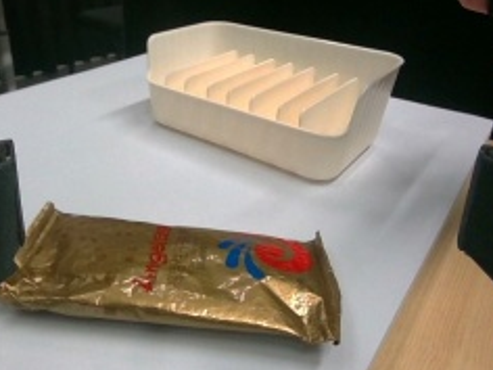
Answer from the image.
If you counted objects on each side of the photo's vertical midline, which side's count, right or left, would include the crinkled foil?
left
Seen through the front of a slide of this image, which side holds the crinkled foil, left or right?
left
